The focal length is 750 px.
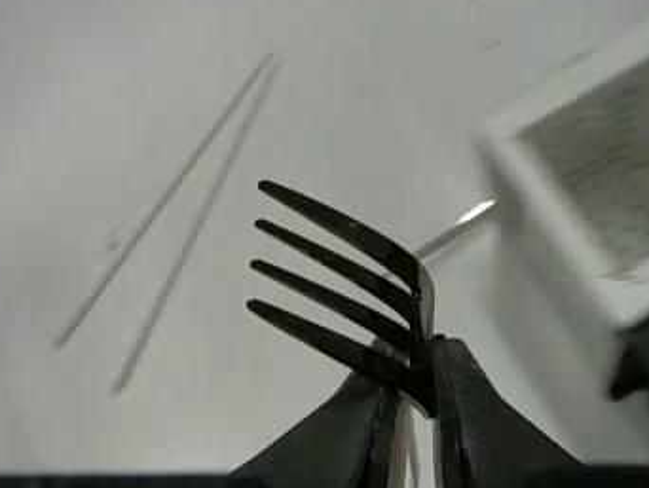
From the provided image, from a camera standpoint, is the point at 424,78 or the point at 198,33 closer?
the point at 424,78

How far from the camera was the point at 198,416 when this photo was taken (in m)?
0.440

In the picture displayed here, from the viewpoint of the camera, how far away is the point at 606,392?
1.226 feet

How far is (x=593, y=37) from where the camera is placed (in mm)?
454

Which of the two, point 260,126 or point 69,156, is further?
point 69,156

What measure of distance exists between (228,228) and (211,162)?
0.051m

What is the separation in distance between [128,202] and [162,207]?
0.026m

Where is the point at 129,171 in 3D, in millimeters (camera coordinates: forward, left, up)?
(516, 127, 48)

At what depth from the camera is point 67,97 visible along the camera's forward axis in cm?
55.4

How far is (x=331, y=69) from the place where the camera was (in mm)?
500

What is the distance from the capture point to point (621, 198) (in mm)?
393

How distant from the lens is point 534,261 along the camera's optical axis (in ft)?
1.332

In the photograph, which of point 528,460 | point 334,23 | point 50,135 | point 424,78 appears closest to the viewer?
point 528,460

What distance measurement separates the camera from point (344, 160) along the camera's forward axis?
0.473 m

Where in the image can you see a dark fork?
(334,295)

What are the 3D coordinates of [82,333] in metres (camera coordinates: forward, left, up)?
(0.482, 0.148, -0.055)

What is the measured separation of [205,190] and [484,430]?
1.367 ft

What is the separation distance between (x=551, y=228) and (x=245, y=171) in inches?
9.87
